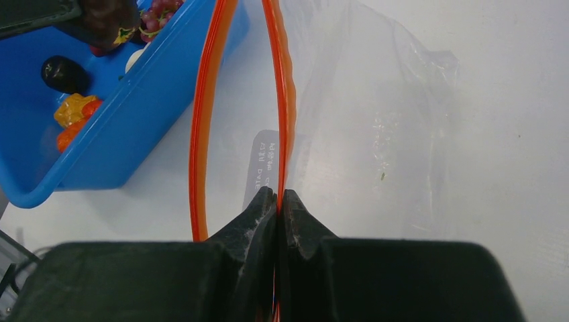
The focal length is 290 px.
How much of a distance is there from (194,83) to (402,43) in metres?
0.28

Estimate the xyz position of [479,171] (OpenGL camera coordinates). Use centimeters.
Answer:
(20.3, -1.2, -29.6)

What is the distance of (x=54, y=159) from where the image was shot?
0.42 metres

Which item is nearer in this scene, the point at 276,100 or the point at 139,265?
the point at 139,265

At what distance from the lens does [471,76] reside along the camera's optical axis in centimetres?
31.8

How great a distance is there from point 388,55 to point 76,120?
0.49 meters

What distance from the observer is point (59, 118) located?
0.50 metres

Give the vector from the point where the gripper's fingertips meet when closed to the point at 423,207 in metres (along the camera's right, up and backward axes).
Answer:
(0.152, -0.032, -0.156)

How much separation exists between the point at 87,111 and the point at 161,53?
0.779ft

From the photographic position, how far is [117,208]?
0.43 meters

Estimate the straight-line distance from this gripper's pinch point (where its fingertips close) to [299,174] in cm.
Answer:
20.9

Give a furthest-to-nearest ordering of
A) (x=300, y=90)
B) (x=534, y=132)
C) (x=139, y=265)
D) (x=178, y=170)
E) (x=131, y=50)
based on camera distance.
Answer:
(x=131, y=50), (x=178, y=170), (x=300, y=90), (x=534, y=132), (x=139, y=265)

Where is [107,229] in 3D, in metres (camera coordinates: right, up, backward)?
(-0.263, -0.105, -0.433)

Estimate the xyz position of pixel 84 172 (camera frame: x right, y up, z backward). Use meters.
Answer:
(-0.245, -0.015, -0.356)

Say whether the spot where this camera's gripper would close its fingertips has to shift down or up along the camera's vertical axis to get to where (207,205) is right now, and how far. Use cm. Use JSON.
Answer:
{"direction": "down", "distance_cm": 4.3}

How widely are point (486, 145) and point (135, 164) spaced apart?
448mm

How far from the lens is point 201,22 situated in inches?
13.42

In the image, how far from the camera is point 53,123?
1.667 feet

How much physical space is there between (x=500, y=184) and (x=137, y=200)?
456 millimetres

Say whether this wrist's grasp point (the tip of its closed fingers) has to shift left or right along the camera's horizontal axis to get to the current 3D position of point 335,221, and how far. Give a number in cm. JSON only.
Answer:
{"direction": "right", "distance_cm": 6.3}

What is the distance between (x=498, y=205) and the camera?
284 millimetres

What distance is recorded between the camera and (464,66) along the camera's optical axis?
323mm

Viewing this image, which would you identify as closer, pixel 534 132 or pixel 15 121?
pixel 534 132

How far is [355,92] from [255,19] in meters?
0.20

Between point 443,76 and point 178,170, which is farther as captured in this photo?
point 178,170

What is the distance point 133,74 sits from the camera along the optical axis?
313mm

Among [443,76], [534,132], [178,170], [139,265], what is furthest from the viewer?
[178,170]
